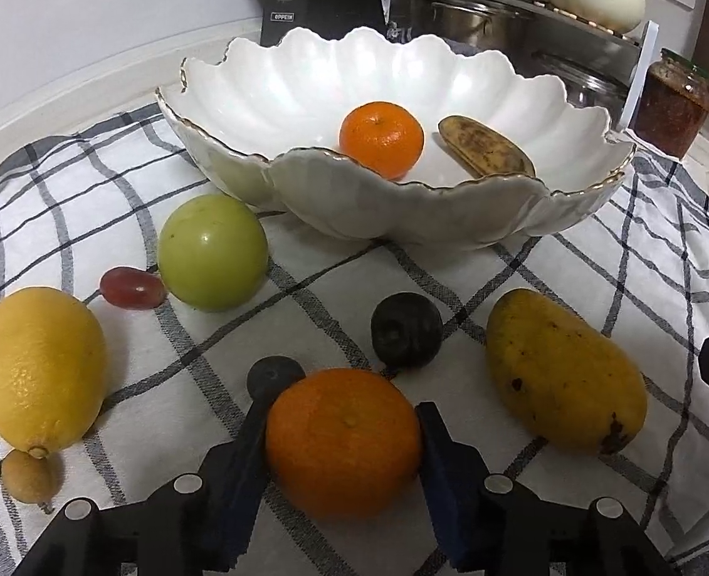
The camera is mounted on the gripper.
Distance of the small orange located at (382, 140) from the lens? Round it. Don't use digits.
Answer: twenty centimetres
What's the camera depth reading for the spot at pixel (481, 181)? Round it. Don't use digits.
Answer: eleven centimetres
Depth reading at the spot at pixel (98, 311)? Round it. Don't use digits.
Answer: sixteen centimetres
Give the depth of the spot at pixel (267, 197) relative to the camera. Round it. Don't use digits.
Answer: fifteen centimetres
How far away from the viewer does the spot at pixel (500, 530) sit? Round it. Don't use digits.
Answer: six centimetres
